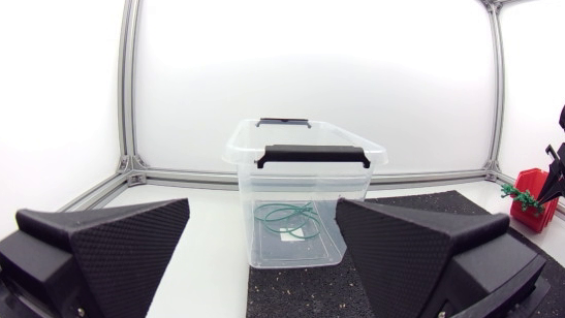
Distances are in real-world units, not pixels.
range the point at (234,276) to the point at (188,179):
37 centimeters
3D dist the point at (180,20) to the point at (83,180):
49 centimeters
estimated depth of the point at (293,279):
29 centimeters
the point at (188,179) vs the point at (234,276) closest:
The point at (234,276)
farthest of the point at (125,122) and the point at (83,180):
The point at (125,122)
